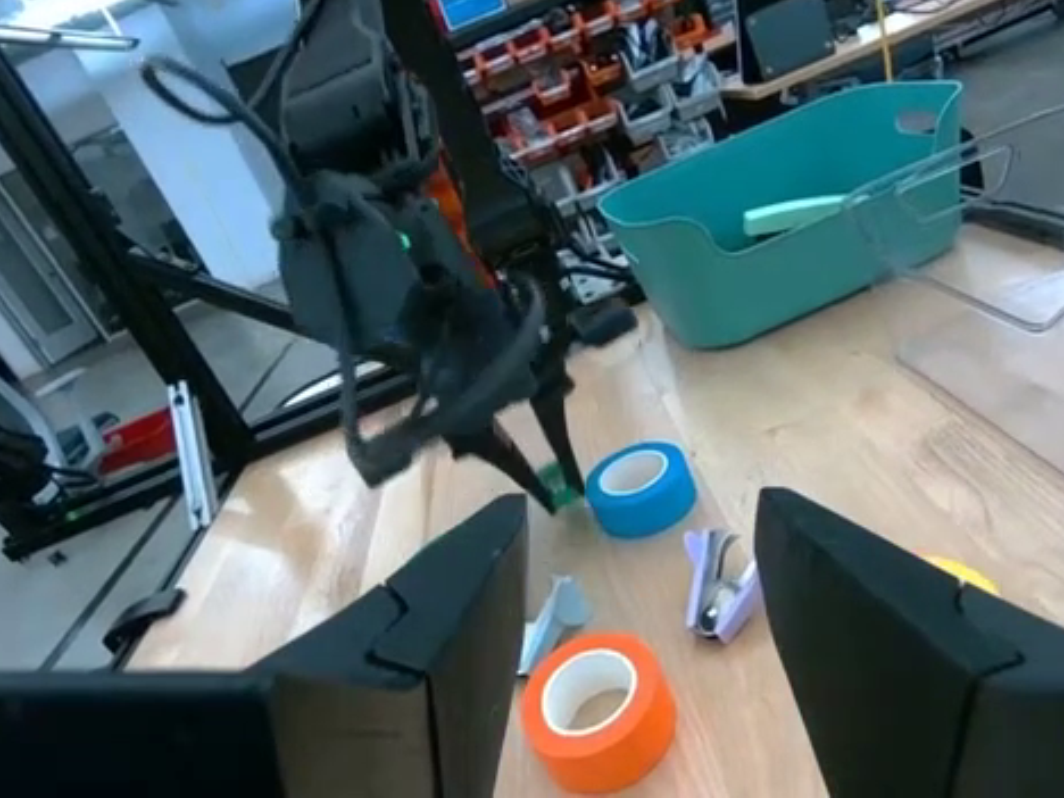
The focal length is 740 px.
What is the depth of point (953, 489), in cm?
36.1
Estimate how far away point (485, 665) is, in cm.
7.6
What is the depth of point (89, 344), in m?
5.055
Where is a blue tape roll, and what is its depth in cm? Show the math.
Position in the image: (639, 483)
Opposite edges: (593, 508), (689, 472)
Apparent span = √((689 − 593)² + (508 − 472)²) = 103 px
Real span ≈ 5.9 cm
Distance = focal length × real span / apparent span = 740 × 5.9 / 103 = 42.4 cm
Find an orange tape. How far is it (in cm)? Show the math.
Position in the image: (599, 760)
Opposite edges: (532, 747), (664, 681)
Apparent span = √((664 − 532)² + (747 − 681)²) = 148 px
Real span ≈ 5.9 cm
Distance = focal length × real span / apparent span = 740 × 5.9 / 148 = 29.5 cm
